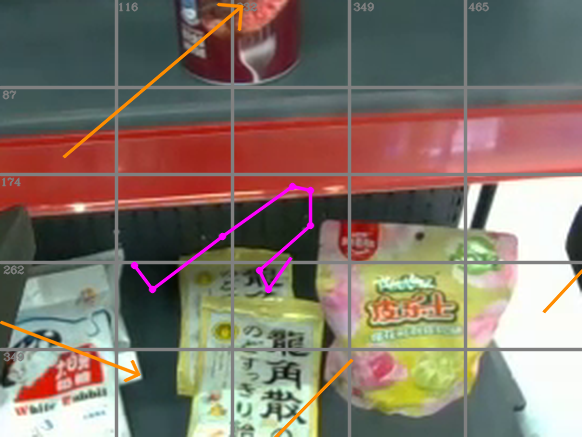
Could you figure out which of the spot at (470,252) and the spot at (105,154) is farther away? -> The spot at (470,252).
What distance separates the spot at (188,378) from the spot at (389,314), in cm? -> About 22 centimetres.
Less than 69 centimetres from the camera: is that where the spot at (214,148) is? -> Yes.
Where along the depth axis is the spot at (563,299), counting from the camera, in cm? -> About 150 centimetres.
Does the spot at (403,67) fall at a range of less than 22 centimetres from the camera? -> No.
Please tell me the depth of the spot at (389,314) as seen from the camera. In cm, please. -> About 65 centimetres.
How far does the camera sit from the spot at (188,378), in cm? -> About 73 centimetres.
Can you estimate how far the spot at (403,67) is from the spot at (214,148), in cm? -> About 12 centimetres.
